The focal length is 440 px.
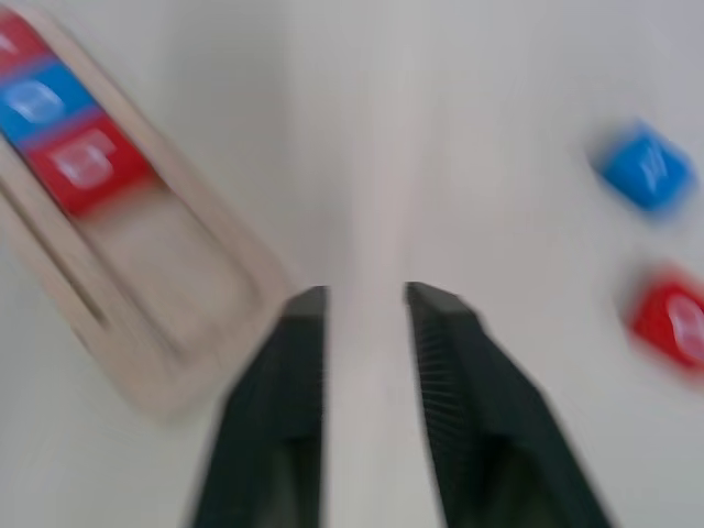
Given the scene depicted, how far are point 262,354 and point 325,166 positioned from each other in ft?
0.391

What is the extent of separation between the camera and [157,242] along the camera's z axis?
0.513 ft

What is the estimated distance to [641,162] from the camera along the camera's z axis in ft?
0.582

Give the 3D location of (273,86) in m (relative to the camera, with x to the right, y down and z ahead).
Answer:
(-0.032, -0.077, 0.189)

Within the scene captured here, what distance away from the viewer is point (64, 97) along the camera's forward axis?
0.171m

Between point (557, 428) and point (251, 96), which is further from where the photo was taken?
point (251, 96)

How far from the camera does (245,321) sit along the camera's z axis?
5.89 inches

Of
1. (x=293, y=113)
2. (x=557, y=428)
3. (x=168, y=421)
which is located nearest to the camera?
(x=557, y=428)

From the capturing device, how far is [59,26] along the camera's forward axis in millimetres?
188

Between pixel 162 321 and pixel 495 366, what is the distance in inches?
4.63

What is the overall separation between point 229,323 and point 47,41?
0.487ft

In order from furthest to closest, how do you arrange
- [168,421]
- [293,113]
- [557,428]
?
[293,113] > [168,421] > [557,428]

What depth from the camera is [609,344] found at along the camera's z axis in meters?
0.158

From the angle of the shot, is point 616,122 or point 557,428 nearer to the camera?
point 557,428

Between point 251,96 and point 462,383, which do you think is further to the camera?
point 251,96

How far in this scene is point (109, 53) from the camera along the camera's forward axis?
0.614 ft

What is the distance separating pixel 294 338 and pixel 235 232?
9.7 centimetres

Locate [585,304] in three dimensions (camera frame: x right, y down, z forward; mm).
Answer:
(90, 15, 163)

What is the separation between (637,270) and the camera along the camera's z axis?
17.0 centimetres

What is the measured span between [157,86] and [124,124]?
0.081 ft

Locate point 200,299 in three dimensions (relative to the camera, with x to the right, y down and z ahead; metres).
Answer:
(-0.051, 0.013, 0.152)

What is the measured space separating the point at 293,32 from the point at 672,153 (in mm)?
174

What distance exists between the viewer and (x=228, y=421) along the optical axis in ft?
0.208
